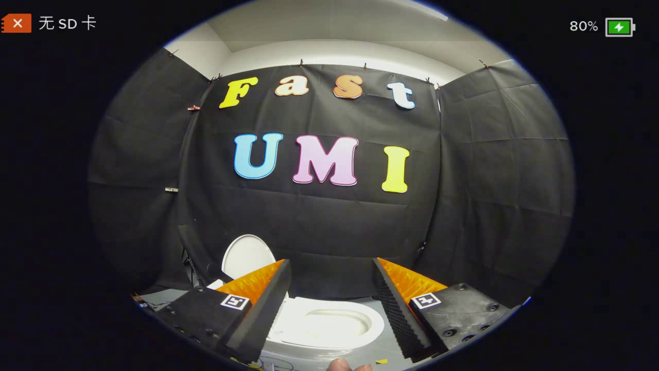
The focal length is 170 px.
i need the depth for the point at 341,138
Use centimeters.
91.5
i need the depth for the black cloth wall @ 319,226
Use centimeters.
90.1
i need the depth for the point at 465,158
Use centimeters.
74.1
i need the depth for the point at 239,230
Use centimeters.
88.5
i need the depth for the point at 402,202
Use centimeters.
92.7
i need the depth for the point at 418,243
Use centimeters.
96.0
